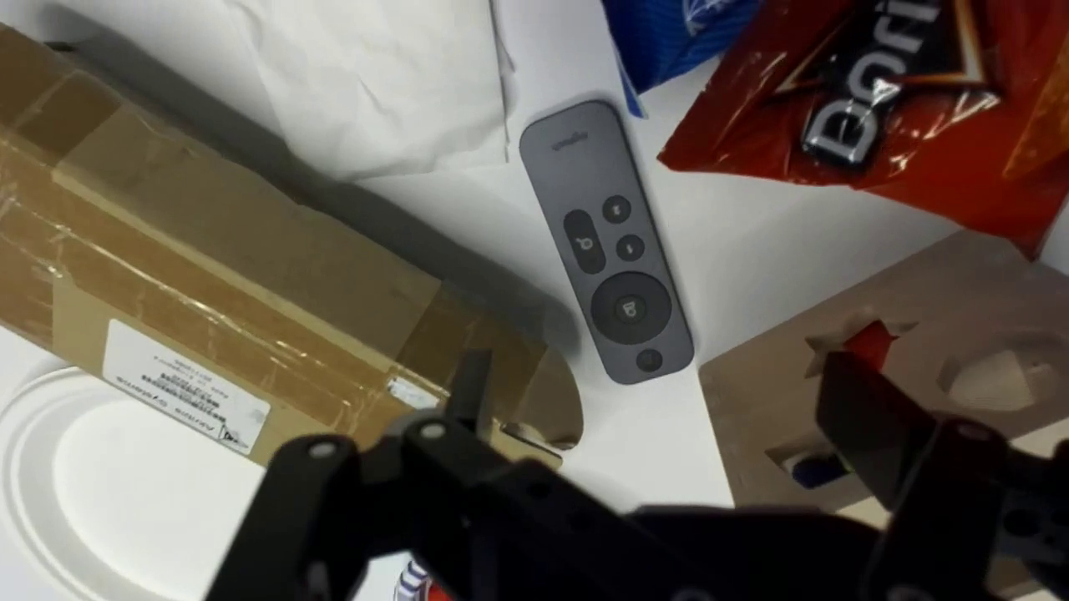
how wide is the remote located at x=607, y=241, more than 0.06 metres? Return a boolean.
false
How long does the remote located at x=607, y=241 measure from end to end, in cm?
13.9
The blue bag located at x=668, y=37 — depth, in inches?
8.0
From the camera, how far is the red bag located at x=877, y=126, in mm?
194
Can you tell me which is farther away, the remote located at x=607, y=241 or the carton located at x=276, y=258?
remote
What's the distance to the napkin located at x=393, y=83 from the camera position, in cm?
26.7
